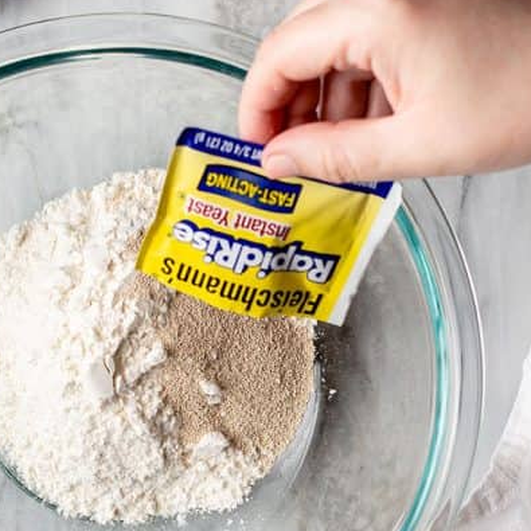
From this photo, how wide is the yellow yeast packet at (261,231)? Roughly is fine. -> Roughly 7 cm
Estimate depth: the yellow yeast packet at (261,231). Roughly is fine. -> Roughly 62 cm
